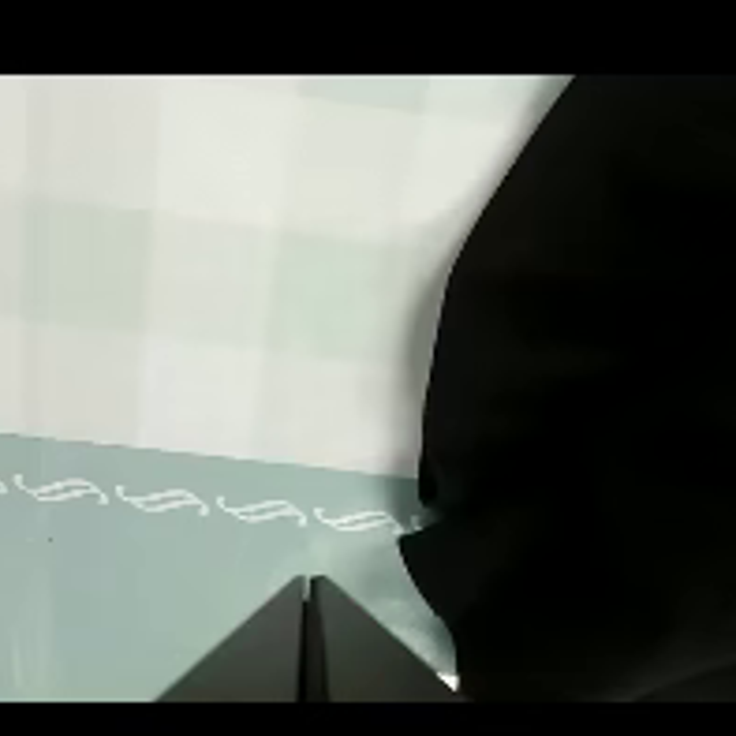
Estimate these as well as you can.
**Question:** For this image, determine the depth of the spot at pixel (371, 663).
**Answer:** 14.2 cm.

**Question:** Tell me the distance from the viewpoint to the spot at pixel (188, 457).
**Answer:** 30.5 cm.

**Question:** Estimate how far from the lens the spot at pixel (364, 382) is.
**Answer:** 30.6 cm.

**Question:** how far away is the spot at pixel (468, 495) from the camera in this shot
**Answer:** 30.4 cm.

